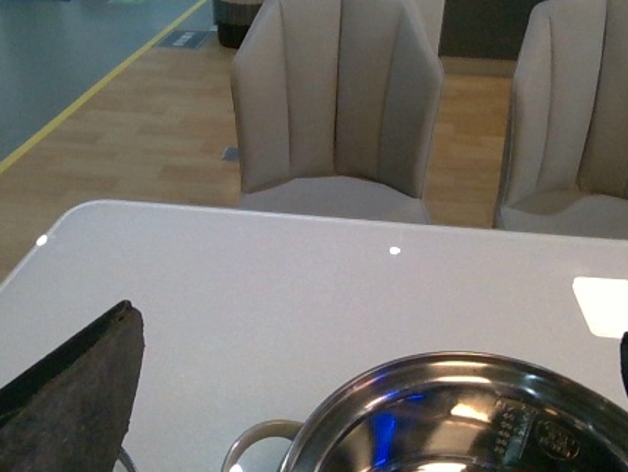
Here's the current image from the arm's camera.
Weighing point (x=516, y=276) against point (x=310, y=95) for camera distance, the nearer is point (x=516, y=276).
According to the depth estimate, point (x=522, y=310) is 65 centimeters from the camera.
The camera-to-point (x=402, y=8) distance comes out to 127 centimeters.
